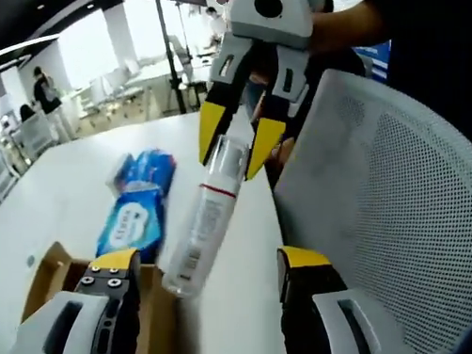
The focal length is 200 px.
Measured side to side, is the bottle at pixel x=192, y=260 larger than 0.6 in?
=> Yes.
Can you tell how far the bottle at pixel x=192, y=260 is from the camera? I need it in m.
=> 0.12
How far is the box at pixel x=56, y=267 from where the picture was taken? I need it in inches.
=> 10
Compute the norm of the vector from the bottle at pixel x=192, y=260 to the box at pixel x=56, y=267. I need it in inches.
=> 14
